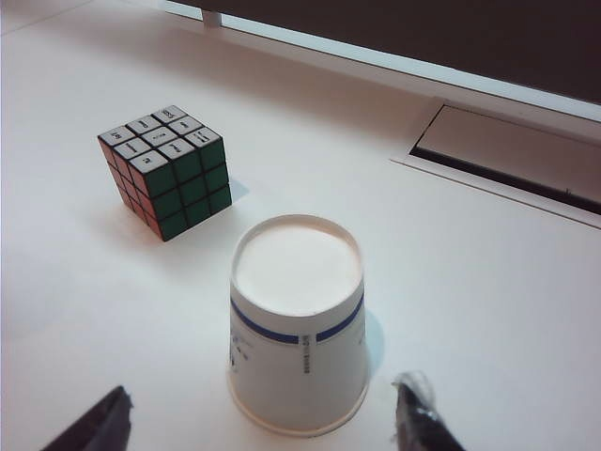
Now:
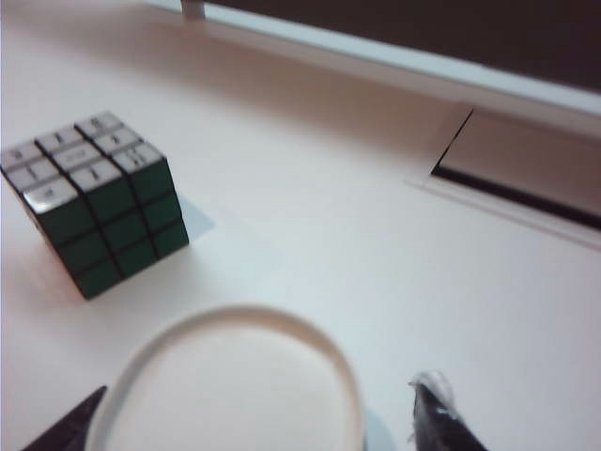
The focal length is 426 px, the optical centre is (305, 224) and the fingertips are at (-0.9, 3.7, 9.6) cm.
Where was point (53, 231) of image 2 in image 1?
[152, 186]
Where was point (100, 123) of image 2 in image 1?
[170, 114]
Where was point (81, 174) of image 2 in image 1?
[166, 148]
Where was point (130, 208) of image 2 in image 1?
[198, 173]
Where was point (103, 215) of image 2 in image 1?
[181, 177]
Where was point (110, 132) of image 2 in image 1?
[179, 119]
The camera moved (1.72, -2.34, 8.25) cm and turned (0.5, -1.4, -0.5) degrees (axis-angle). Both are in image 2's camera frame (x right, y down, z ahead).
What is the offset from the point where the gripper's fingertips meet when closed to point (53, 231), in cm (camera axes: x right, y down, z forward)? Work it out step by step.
Same point in image 1: (152, 186)
Lens distortion: small
Corrected for the turn = (152, 186) rotated by (-0.5, 1.4, 0.5) degrees = (164, 189)
Disparity in x = 164 - 53 = 111 px
Pixels from centre = 164 - 305 = -141 px
Depth = (focal length × move right - pixels from centre × move ahead) / disparity = (426 × 1.72 - (-141) × 8.25) / 111 = (732.72 - (-1163.25)) / 111 = 1895.97 / 111 = 17.1 cm
Right of the camera = (x - centre x) × depth / focal length = (53 - 305) × 17.1 / 426 = -10.1 cm
Down from the camera = (y - centre y) × depth / focal length = (231 - 224) × 17.1 / 426 = 0.3 cm
From the fingertips = (right, down, depth) - fingertips = (-10.1, 0.3, 17.1) - (-0.9, 3.7, 9.6) = (-9.2, -3.4, 7.5) cm
Between the fingers? no
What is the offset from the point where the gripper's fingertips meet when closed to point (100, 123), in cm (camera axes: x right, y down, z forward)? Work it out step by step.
Same point in image 1: (170, 114)
Lens distortion: small
Corrected for the turn = (170, 114) rotated by (-0.5, 1.4, 0.5) degrees = (183, 118)
Disparity in x = 183 - 100 = 83 px
Pixels from centre = 183 - 305 = -122 px
Depth = (focal length × move right - pixels from centre × move ahead) / disparity = (426 × 1.72 - (-122) × 8.25) / 83 = (732.72 - (-1006.5)) / 83 = 1739.22 / 83 = 21.0 cm
Right of the camera = (x - centre x) × depth / focal length = (100 - 305) × 21.0 / 426 = -10.1 cm
Down from the camera = (y - centre y) × depth / focal length = (123 - 224) × 21.0 / 426 = -5.0 cm
From the fingertips = (right, down, depth) - fingertips = (-10.1, -5.0, 21.0) - (-0.9, 3.7, 9.6) = (-9.2, -8.7, 11.4) cm
Between the fingers? no
